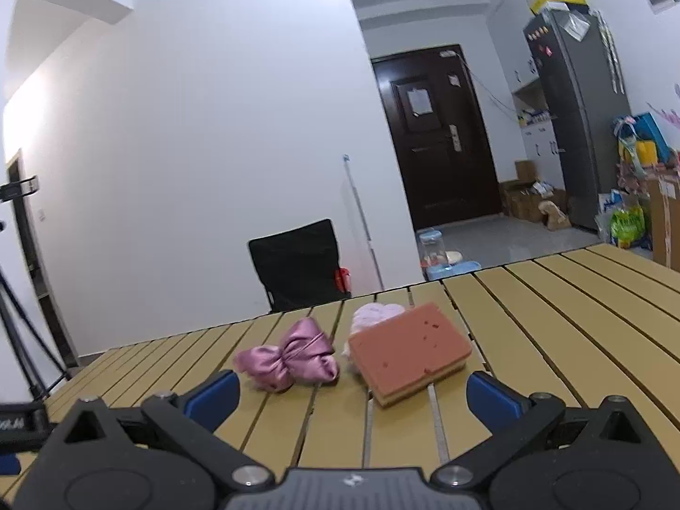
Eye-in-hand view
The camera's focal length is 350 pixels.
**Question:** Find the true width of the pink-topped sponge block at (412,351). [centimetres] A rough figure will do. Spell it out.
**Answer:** Seven centimetres

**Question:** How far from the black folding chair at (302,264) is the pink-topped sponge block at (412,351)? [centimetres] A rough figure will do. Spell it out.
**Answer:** One hundred ten centimetres

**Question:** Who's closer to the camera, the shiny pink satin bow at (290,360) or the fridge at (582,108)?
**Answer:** The shiny pink satin bow

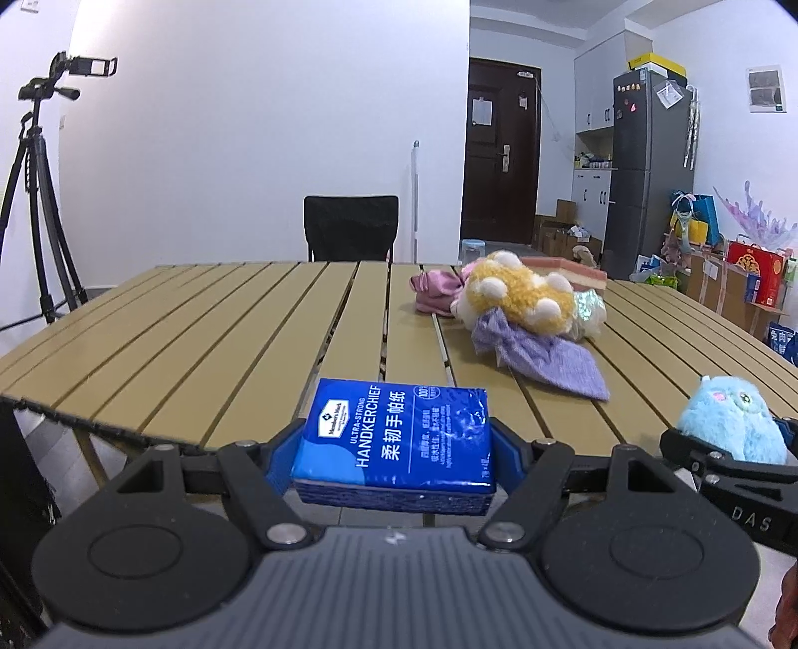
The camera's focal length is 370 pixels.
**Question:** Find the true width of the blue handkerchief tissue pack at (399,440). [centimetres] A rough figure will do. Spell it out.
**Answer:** Seven centimetres

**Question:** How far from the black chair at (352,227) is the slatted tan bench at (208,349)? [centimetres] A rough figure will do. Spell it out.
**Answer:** One hundred ten centimetres

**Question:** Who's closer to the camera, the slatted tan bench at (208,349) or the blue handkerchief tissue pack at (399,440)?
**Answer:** The blue handkerchief tissue pack

